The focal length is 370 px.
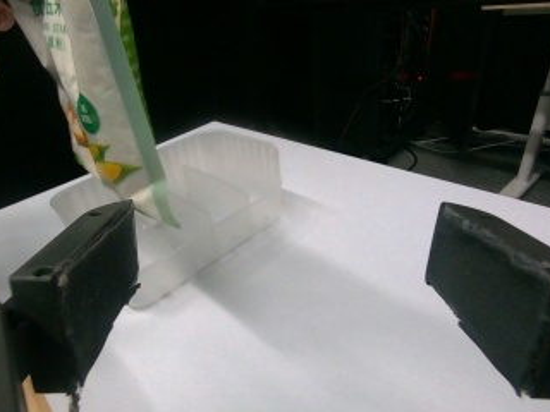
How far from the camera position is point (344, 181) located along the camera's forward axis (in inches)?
21.13

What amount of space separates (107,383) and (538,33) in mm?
2172

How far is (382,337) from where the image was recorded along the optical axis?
12.35 inches

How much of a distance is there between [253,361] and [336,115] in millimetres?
1542

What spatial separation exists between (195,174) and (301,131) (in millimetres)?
1380

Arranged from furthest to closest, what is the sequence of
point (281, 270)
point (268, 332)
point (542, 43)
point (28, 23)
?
point (542, 43)
point (281, 270)
point (268, 332)
point (28, 23)

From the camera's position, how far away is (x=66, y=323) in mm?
60

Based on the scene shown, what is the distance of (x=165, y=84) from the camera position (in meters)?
1.479

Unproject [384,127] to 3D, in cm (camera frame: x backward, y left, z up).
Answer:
(-191.6, -54.2, 39.1)

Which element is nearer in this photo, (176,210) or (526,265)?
(526,265)

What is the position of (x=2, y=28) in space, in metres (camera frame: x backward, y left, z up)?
(-0.260, 0.202, 0.133)

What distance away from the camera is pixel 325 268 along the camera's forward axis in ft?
1.271

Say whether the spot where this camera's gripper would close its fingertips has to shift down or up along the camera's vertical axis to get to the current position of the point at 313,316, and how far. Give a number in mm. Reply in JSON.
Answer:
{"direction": "down", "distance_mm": 91}

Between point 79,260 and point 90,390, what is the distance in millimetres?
286

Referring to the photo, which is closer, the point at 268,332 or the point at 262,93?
the point at 268,332

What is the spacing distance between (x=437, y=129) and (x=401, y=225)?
6.448ft

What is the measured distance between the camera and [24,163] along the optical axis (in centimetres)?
112.0

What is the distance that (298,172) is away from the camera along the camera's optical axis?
573 millimetres

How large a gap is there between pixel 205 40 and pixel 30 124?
30.51 inches

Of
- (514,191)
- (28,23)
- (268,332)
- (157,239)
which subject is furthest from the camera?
(514,191)

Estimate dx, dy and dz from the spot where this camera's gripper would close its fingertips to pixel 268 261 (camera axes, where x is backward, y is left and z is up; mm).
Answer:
(-292, 7, -52)

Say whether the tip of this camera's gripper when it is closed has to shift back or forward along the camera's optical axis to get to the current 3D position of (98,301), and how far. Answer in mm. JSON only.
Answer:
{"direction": "back", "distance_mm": 42}

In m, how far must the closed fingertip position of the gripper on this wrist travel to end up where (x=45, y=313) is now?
0.067

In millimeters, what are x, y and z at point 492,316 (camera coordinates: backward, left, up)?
(-78, -43, -22)

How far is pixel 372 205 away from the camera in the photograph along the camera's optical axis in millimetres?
480

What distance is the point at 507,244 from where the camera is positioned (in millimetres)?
75

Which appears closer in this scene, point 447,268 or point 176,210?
point 447,268
